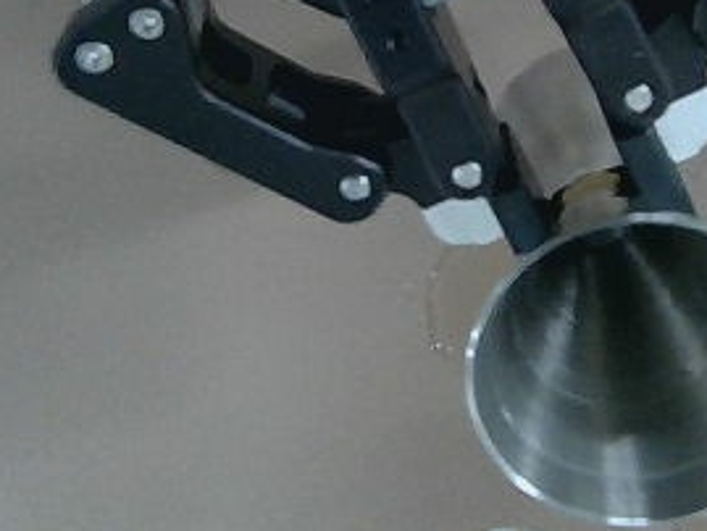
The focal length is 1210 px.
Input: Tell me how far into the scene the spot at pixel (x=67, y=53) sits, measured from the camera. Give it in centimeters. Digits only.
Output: 18.2
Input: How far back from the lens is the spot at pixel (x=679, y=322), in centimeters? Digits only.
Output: 18.8
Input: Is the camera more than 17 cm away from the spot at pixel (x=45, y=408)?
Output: Yes.
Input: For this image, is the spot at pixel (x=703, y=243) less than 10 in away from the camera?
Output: Yes.
